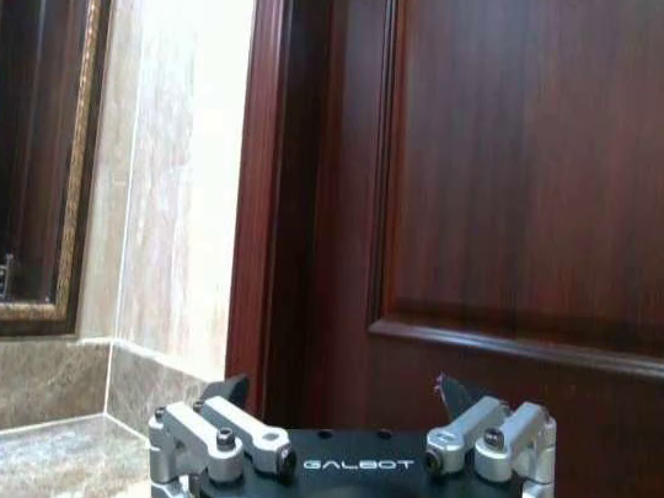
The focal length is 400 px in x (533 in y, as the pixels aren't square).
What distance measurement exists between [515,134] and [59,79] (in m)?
1.37

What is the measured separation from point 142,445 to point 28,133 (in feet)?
4.31

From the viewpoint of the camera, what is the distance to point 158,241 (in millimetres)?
816

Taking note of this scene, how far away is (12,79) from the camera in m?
1.55

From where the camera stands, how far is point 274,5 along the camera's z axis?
0.65m

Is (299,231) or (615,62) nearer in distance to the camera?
(615,62)

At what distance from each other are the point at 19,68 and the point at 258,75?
58.26 inches

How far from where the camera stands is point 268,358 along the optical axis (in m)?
0.63

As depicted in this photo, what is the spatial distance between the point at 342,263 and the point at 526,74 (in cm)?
33.7

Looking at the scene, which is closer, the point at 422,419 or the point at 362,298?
the point at 422,419

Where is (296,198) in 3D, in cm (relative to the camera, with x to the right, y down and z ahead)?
(-5.9, -6.4, 67.3)

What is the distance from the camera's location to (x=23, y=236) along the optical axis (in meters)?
1.46

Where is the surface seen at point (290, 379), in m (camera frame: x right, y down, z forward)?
(-0.069, 0.162, 0.663)

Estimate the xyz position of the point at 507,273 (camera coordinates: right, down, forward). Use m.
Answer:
(0.229, 0.024, 0.524)

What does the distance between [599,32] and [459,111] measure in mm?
175

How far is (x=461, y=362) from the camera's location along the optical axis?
0.54 meters

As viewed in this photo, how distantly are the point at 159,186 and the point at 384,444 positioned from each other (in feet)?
2.66

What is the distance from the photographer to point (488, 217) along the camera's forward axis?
1.785 feet

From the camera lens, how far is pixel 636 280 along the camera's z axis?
44.7 centimetres

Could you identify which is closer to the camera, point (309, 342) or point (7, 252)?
point (309, 342)

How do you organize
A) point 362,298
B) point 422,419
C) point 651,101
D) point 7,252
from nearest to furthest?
point 651,101, point 422,419, point 362,298, point 7,252

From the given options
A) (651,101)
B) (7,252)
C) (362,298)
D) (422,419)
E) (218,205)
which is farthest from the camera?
(7,252)

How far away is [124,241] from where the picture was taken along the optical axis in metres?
0.88
